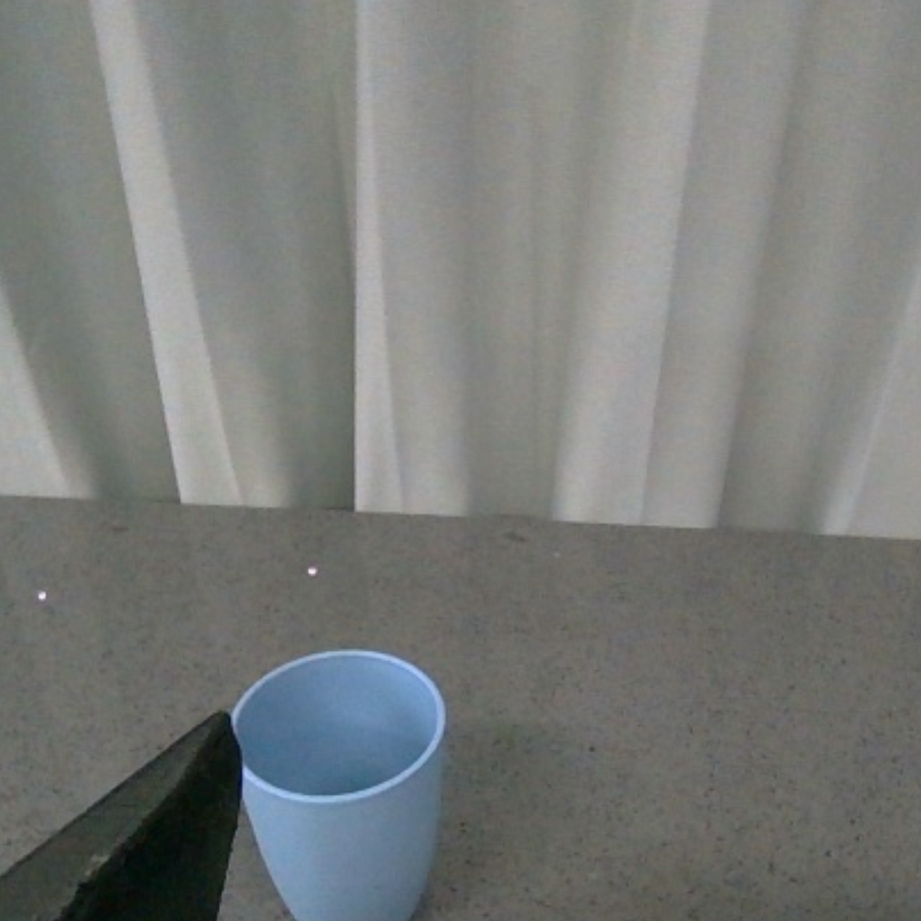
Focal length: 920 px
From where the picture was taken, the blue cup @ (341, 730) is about 38 cm away.
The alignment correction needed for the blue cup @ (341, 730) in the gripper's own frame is 9 cm left and 19 cm down.
